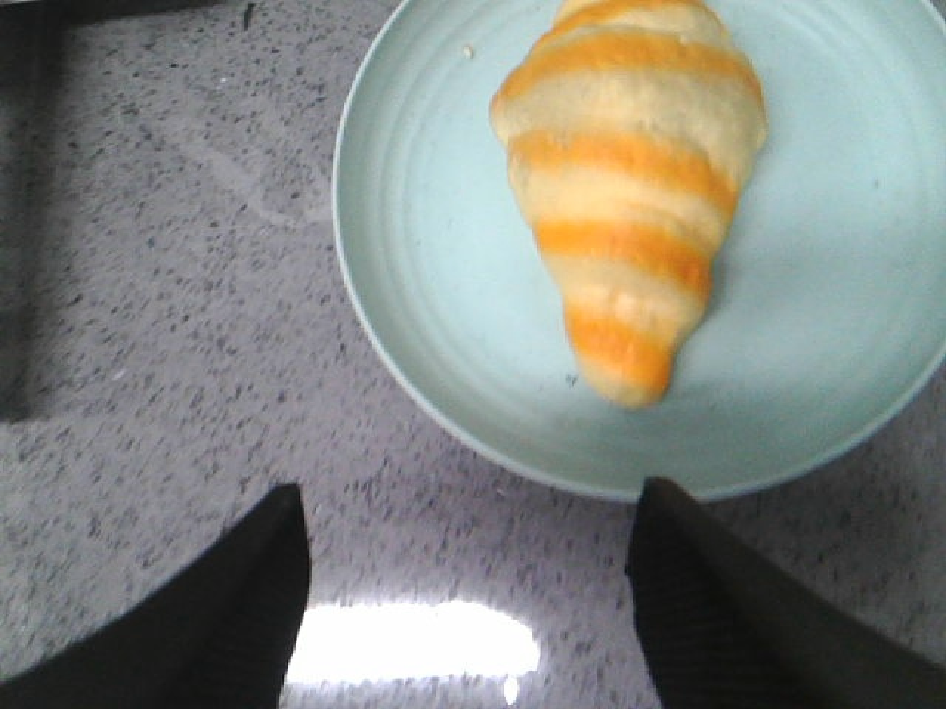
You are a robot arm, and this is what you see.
When the pale green plate at column 822, row 333 is moved to the golden-brown bread, is the motion up or down in the image? Answer: up
answer left or right: which way must the pale green plate at column 822, row 333 move to be horizontally centred in the image? Answer: left
Which direction, right or left, takes the gripper farther from the golden-brown bread? Answer: left
would the gripper's fingertips end up short of the golden-brown bread after going 0.057 m forward? Answer: yes
